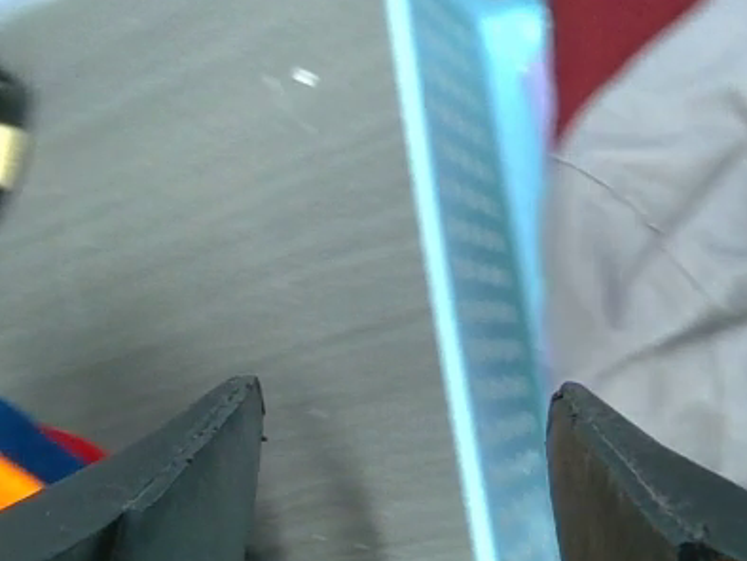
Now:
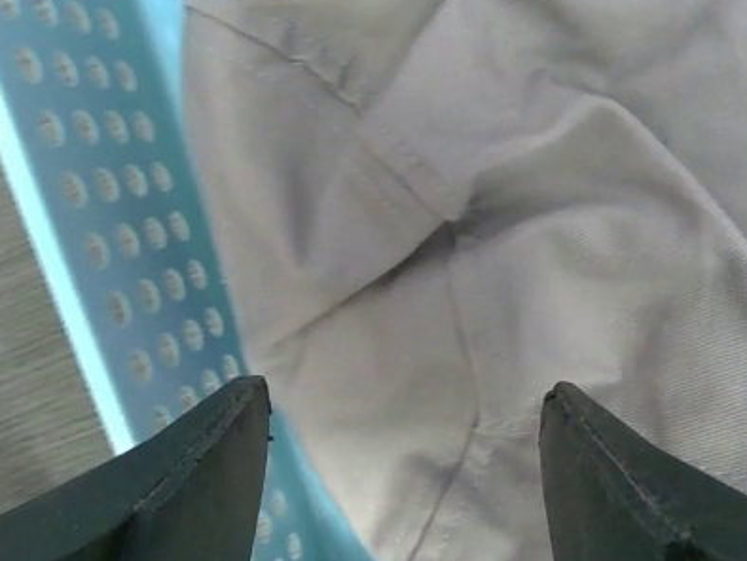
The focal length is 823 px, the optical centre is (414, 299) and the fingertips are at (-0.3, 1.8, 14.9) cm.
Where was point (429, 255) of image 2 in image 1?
[700, 331]
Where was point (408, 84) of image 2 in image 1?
[699, 218]
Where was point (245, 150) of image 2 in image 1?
[583, 252]
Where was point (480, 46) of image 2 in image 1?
out of view
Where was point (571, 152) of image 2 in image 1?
out of view
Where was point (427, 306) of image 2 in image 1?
[694, 367]
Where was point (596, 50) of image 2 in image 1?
out of view
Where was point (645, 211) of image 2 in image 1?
out of view
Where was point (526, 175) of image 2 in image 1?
out of view
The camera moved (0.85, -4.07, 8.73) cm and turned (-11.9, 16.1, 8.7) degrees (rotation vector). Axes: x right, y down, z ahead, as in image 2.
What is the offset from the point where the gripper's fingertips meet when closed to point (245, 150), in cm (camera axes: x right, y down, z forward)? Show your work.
Match in image 1: (583, 252)
Lens distortion: small
Without the rotation = (583, 252) rotated by (11.9, -16.1, -8.7) degrees = (329, 70)
Disparity in x = 329 - 245 = 84 px
Pixels from centre = 329 - 414 = -85 px
Depth = (focal length · move right - pixels from centre · move ahead) / disparity = (823 · 0.85 - (-85) · 8.73) / 84 = (699.55 - (-742.05)) / 84 = 1441.6 / 84 = 17.2 cm
Right of the camera = (x - centre x) · depth / focal length = (245 - 414) · 17.2 / 823 = -3.5 cm
Down from the camera = (y - centre y) · depth / focal length = (150 - 299) · 17.2 / 823 = -3.1 cm
Offset = (right, down, depth) - fingertips = (-3.5, -3.1, 17.2) - (-0.3, 1.8, 14.9) = (-3.2, -4.9, 2.3) cm
If I closed now, would that point be between the fingertips? no
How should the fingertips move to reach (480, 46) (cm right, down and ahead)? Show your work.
Match in image 1: out of view, so can't triangulate
Estimated depth ≈ 17.1 cm
Right of the camera = (x - centre x) · depth / focal length = (480 - 414) · 17.1 / 823 = 1.4 cm
Down from the camera = (y - centre y) · depth / focal length = (46 - 299) · 17.1 / 823 = -5.3 cm
Offset = (right, down, depth) - fingertips = (1.4, -5.3, 17.1) - (-0.3, 1.8, 14.9) = (1.7, -7.1, 2.2) cm
If I closed now, would that point be between the fingertips? no
